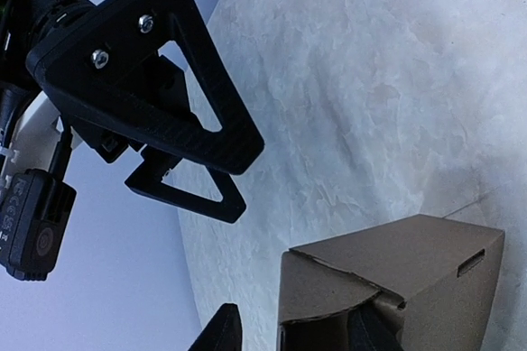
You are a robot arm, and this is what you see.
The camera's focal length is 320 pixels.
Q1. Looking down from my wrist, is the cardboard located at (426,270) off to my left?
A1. no

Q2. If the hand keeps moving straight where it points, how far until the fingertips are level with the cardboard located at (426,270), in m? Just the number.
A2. 0.011

